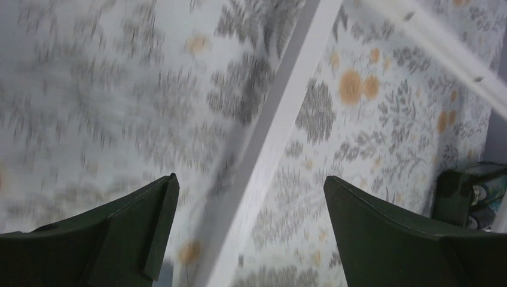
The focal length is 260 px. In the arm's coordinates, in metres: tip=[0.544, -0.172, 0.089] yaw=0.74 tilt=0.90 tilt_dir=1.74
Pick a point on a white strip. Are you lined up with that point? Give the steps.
White strip: pixel (241, 205)
Spot straight below the gripper: (203, 158)
Gap right in the image ≈ 0.036 m
Gap up in the image ≈ -0.048 m
Image right, in the arm's axes = (cos(yaw), sin(yaw)) = (cos(0.74), sin(0.74)) = (0.738, 0.674)
Image up, in the arm's axes = (-sin(yaw), cos(yaw)) = (-0.674, 0.738)
Move = gap right × image right + gap up × image up = 0.036 × (0.738, 0.674) + (-0.048) × (-0.674, 0.738) = (0.059, -0.011) m
Goal = tip + move = (0.544, -0.172) + (0.059, -0.011) = (0.603, -0.183) m
Length of the move = √(0.059² + (-0.011)²) = 0.060 m
Lined up (within 0.02 m)? 0.060 ≥ 0.02, so no
